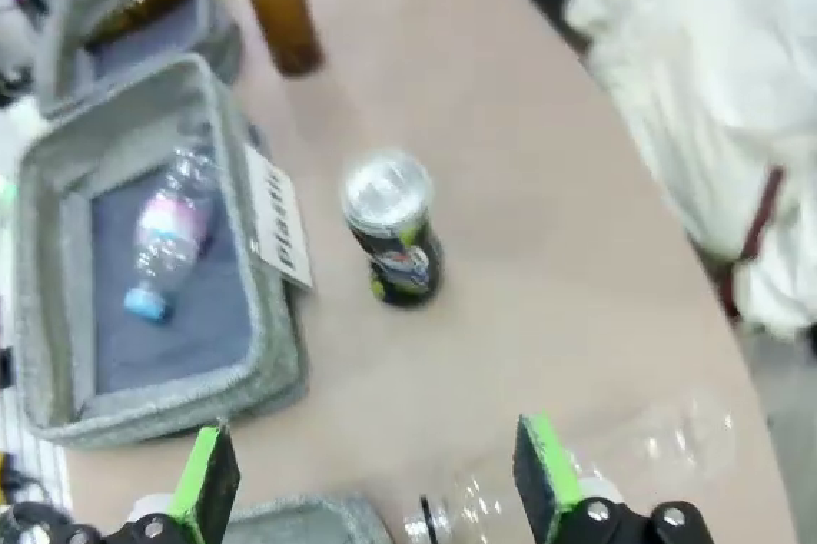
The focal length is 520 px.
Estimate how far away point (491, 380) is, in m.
0.38
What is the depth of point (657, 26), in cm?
39.4
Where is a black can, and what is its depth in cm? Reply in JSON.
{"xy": [389, 188], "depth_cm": 30.4}
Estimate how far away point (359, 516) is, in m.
0.30
